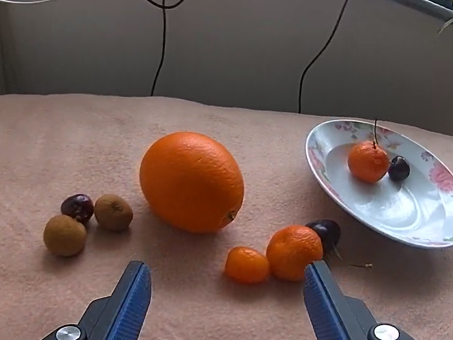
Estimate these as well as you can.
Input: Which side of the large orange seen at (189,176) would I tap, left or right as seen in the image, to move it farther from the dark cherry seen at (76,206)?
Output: left
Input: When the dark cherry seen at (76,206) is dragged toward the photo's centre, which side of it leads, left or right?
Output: right
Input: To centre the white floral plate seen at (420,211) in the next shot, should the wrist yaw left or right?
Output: right
